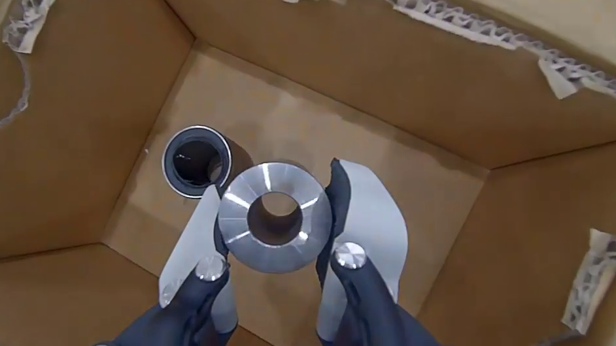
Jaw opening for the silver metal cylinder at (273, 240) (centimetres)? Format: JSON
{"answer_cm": 3.6}

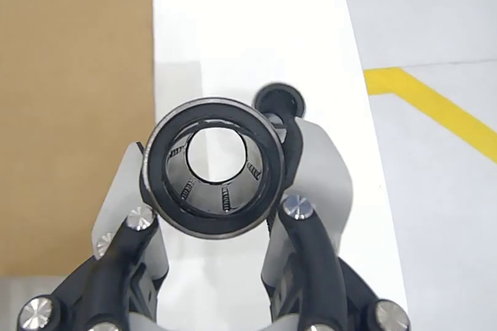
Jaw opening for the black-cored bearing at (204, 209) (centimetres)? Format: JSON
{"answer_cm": 4.9}

